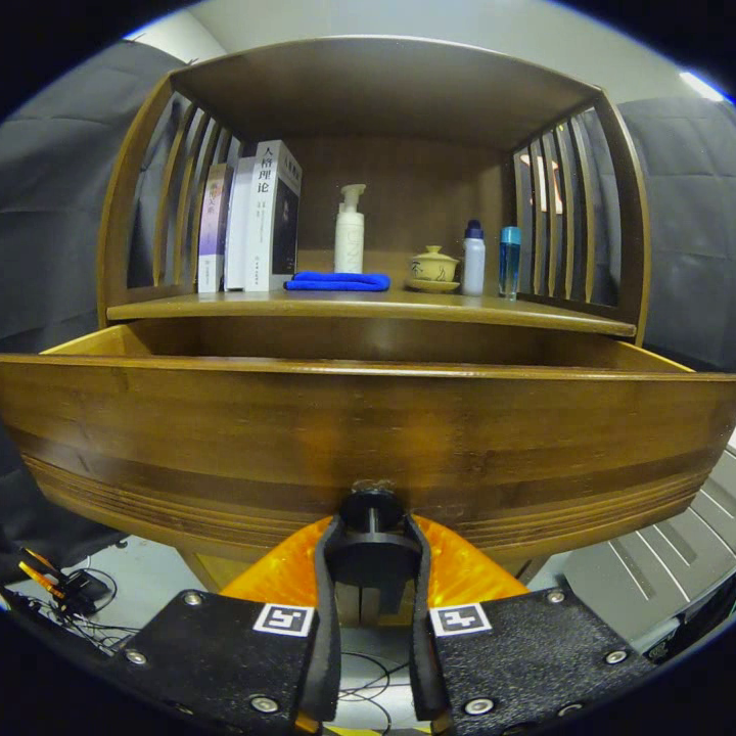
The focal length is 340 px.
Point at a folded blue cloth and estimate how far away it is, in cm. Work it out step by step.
Location: (336, 281)
Edge pixels: (289, 280), (390, 282)
Apparent size = √((390 - 289)² + (282 - 280)²) = 101 px
Actual size ≈ 13.8 cm
Distance from the camera = focal length × actual size / apparent size = 340 × 13.8 / 101 = 46.5 cm
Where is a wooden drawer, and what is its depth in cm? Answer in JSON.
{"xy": [364, 429], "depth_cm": 13.0}
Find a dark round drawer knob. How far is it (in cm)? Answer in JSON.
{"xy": [370, 508], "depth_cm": 13.0}
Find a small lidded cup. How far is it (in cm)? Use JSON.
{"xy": [433, 268], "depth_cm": 45.6}
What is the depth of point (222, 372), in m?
0.12
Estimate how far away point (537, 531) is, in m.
0.15
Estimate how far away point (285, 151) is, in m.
0.37
